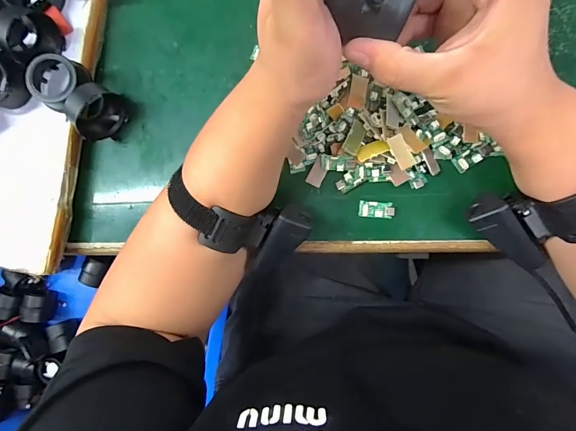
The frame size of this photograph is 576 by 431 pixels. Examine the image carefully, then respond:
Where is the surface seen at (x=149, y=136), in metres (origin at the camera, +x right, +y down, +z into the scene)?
(-0.146, -0.083, 0.374)

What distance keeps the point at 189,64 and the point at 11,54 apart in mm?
169

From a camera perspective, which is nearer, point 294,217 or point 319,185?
point 294,217

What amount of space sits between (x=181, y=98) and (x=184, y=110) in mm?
13

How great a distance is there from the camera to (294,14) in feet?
0.56

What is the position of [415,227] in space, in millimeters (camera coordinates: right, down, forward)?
(117, 11, 327)

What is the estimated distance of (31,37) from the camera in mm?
365

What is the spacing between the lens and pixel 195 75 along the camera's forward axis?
367 mm

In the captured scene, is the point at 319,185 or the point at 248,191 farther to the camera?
the point at 319,185

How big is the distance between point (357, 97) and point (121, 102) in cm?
24.5

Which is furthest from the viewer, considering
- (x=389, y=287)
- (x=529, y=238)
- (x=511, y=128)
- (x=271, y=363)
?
(x=389, y=287)

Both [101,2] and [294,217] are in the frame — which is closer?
[294,217]

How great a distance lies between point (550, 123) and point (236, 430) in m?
0.29

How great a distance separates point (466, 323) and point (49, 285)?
721 mm

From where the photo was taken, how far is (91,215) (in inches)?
15.60

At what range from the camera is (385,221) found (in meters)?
0.33

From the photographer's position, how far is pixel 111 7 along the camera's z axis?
385mm

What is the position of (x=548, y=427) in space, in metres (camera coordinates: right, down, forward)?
(0.178, 0.145, 0.242)

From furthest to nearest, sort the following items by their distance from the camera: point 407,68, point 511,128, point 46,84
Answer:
point 46,84
point 511,128
point 407,68

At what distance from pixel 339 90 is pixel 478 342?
12.15 inches

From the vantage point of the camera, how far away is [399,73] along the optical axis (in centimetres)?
21.1

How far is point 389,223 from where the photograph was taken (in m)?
0.33

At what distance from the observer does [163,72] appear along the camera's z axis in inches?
14.70
